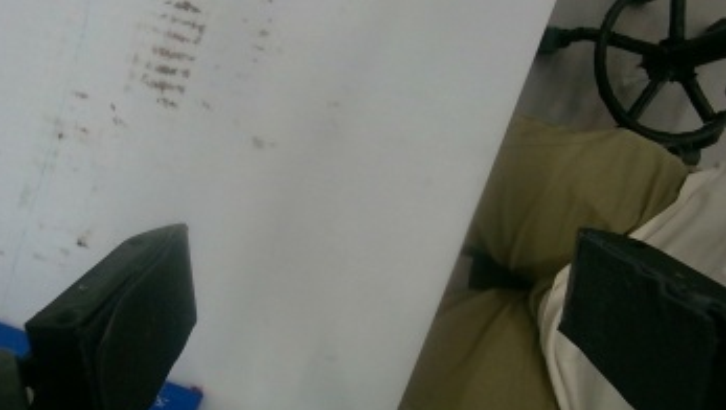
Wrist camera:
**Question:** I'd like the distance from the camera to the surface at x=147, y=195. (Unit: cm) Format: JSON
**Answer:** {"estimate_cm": 31.1}

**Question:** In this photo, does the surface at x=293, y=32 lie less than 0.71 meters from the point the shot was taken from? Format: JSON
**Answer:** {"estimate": true}

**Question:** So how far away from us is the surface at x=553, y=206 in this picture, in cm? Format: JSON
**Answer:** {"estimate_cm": 46.7}

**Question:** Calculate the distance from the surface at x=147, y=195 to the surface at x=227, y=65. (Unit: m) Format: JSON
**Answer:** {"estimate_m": 0.107}

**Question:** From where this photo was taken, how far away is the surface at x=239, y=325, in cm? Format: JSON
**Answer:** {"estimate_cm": 32.3}

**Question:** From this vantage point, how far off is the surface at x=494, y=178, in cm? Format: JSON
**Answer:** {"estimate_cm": 48.4}

